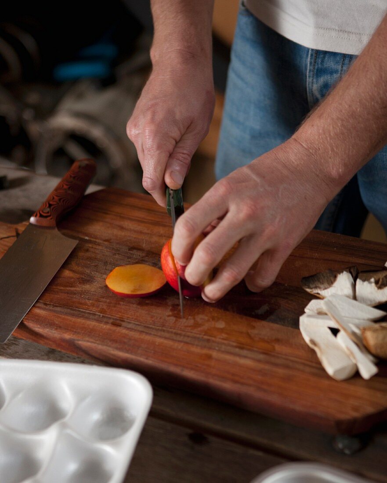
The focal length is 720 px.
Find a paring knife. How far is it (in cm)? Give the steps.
Pixel: (174, 214)
Opposite edges: (173, 189), (182, 317)
Apparent size = sqrt((182 - 173)^2 + (317 - 189)^2) = 128 px
True size ≈ 12.9 cm
Distance from the camera = focal length * true size / apparent size = 720 * 12.9 / 128 = 72.6 cm
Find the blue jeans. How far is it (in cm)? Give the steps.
Pixel: (283, 107)
Opposite edges: (238, 14), (385, 228)
Apparent size = sqrt((385 - 238)^2 + (228 - 14)^2) = 260 px
True size ≈ 31.8 cm
Distance from the camera = focal length * true size / apparent size = 720 * 31.8 / 260 = 88.1 cm
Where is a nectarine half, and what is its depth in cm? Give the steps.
Pixel: (135, 280)
Opposite edges: (105, 281), (165, 279)
Apparent size = sqrt((165 - 105)^2 + (281 - 279)^2) = 60 px
True size ≈ 6.0 cm
Distance from the camera = focal length * true size / apparent size = 720 * 6.0 / 60 = 72.0 cm
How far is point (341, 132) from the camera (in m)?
0.64
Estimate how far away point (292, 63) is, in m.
0.83
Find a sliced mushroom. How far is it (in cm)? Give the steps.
Pixel: (332, 322)
Opposite edges: (303, 315), (373, 324)
Apparent size = sqrt((373 - 303)^2 + (324 - 315)^2) = 71 px
True size ≈ 6.3 cm
Distance from the camera = focal length * true size / apparent size = 720 * 6.3 / 71 = 63.9 cm
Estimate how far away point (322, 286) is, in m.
0.68
